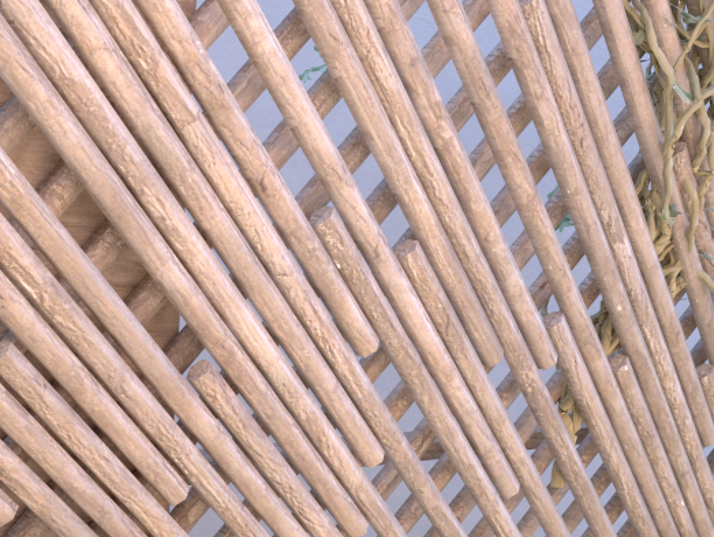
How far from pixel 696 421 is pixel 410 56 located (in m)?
0.91

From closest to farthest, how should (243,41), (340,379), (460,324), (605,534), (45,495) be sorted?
(45,495), (243,41), (340,379), (460,324), (605,534)

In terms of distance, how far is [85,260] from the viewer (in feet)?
3.99

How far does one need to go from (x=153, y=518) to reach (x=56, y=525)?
4.9 inches

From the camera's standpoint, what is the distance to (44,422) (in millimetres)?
1217

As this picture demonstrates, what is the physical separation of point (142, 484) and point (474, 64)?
646 millimetres

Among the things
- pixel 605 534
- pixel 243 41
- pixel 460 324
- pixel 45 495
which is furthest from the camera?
pixel 605 534

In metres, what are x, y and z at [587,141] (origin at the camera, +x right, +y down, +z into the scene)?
(0.31, -0.15, 1.70)

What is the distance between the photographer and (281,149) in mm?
1436

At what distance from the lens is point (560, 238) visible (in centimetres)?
370

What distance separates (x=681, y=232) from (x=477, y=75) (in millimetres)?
516

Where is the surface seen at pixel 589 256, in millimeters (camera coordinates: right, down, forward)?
(336, -7, 1770)

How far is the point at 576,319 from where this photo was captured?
5.75ft

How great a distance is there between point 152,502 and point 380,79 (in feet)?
1.80

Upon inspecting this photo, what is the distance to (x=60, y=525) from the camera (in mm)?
1217

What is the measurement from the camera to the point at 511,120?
1689 mm

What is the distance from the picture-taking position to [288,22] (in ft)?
4.71

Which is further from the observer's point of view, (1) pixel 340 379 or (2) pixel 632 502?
(2) pixel 632 502

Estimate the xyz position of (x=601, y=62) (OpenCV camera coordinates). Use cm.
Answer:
(69, -54, 369)

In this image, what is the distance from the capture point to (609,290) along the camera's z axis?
179 cm

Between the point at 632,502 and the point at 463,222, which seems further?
the point at 632,502

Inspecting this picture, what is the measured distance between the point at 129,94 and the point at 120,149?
0.05 m

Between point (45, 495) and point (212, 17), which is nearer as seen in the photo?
point (45, 495)
